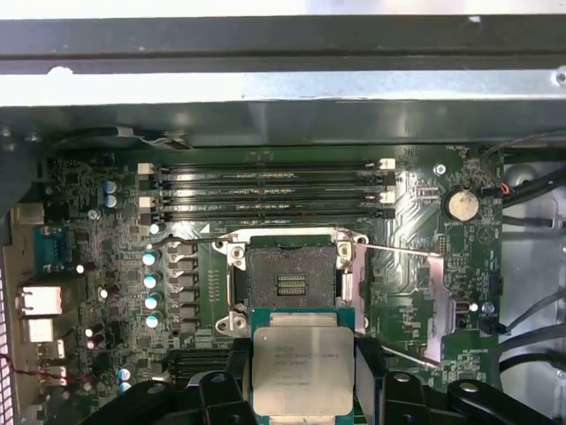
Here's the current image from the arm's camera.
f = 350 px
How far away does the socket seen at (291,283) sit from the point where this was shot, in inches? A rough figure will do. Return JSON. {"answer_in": 9}
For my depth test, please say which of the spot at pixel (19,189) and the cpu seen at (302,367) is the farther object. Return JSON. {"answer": "spot at pixel (19,189)"}
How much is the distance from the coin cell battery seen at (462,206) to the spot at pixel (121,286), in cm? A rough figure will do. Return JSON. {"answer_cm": 23}
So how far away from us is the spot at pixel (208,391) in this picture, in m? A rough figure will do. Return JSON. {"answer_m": 0.10}
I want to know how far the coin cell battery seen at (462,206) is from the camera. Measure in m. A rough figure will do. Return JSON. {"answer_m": 0.23}
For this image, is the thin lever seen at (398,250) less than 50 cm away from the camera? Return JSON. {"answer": true}
